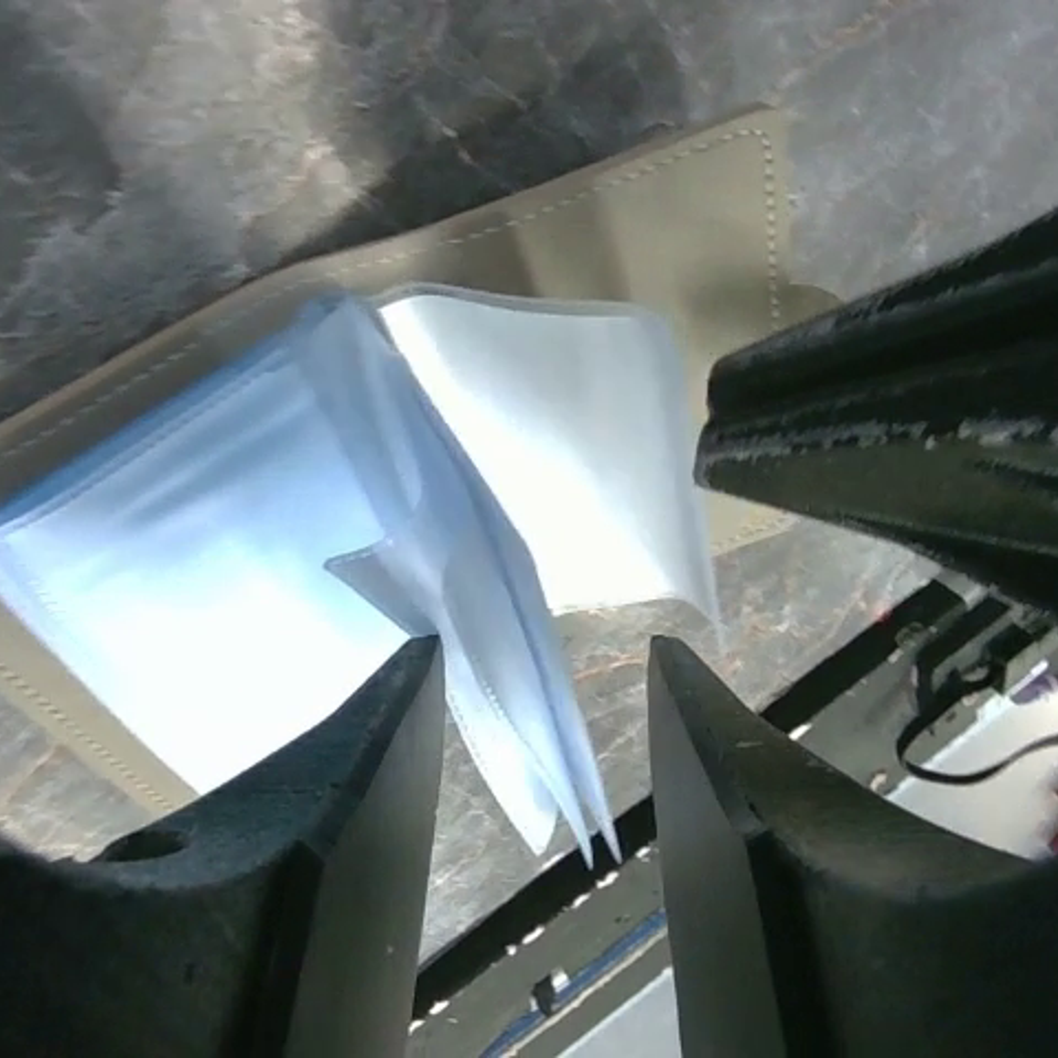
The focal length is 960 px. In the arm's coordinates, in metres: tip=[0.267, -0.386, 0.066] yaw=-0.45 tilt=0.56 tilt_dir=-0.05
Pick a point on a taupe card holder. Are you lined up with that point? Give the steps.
Taupe card holder: pixel (655, 230)
Spot straight below the gripper: (469, 555)
Gap right in the picture ~ 0.055 m
Gap up in the picture ~ 0.038 m
Picture right, in the arm's axes = (cos(yaw), sin(yaw)) = (cos(-0.45), sin(-0.45)) = (0.900, -0.435)
Picture up, in the arm's axes = (-sin(yaw), cos(yaw)) = (0.435, 0.900)
Move = gap right * picture right + gap up * picture up = 0.055 * (0.900, -0.435) + 0.038 * (0.435, 0.900) = (0.066, 0.010) m
Target = tip + move = (0.267, -0.386) + (0.066, 0.010) = (0.333, -0.376) m
Distance to move = sqrt(0.066**2 + 0.010**2) = 0.067 m
Lined up (within 0.02 m)? 0.067 >= 0.02, so no
